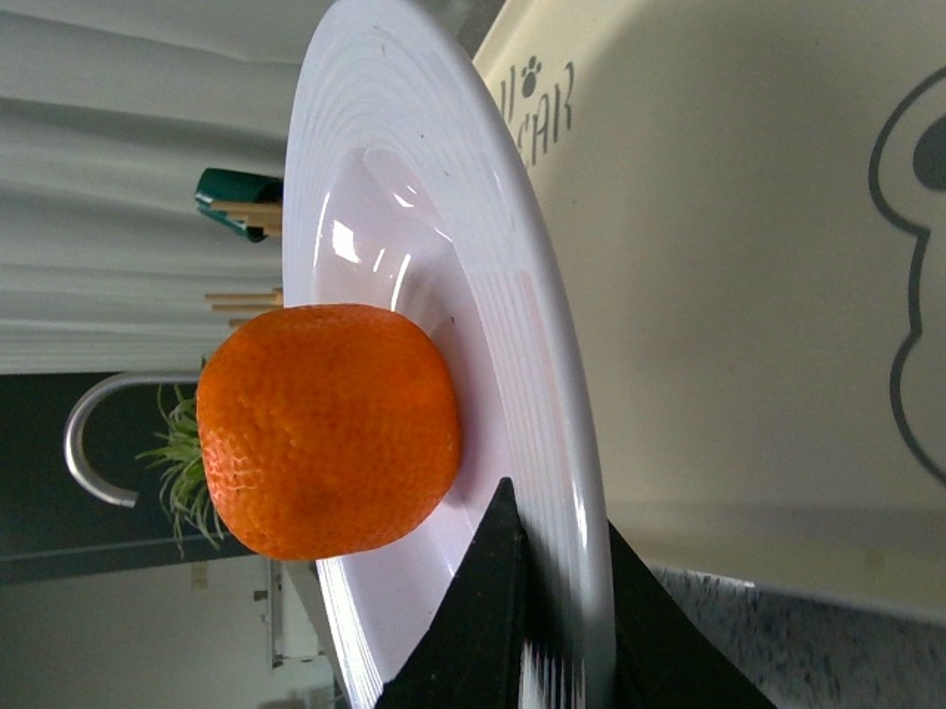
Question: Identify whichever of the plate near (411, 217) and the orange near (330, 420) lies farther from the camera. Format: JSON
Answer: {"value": "plate"}

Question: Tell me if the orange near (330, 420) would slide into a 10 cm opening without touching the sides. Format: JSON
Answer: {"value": true}

